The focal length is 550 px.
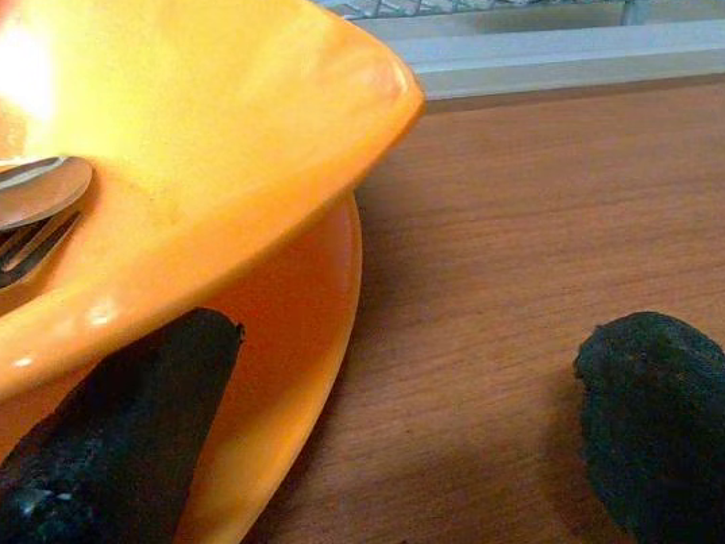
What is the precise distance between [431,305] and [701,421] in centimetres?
7.6

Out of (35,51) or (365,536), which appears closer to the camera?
(365,536)

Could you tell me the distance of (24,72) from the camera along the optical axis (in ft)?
0.562

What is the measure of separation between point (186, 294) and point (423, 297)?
0.090m

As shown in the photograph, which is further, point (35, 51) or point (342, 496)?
point (35, 51)

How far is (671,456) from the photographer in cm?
7.2

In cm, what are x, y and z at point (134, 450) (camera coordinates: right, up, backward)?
(-2.7, -2.1, -6.3)

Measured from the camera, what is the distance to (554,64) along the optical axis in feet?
0.825

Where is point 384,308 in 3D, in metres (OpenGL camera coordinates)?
(0.005, -0.009, -0.137)

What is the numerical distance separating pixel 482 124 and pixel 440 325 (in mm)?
120

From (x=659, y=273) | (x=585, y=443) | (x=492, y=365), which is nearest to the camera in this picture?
(x=585, y=443)

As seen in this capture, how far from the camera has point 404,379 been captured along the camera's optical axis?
0.398ft

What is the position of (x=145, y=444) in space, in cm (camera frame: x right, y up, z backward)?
(-2.6, -2.1, -6.5)

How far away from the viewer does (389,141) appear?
7.6 cm

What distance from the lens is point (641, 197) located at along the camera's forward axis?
0.184 m

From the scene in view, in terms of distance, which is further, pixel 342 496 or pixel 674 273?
pixel 674 273

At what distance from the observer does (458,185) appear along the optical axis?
0.610ft

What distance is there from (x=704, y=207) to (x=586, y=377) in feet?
0.401

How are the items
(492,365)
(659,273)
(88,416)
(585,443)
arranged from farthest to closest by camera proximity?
(659,273) → (492,365) → (585,443) → (88,416)

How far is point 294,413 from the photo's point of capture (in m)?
0.107

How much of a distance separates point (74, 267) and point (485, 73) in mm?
189

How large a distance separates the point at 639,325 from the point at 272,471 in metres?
0.068

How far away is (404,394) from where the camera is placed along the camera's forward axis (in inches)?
4.65
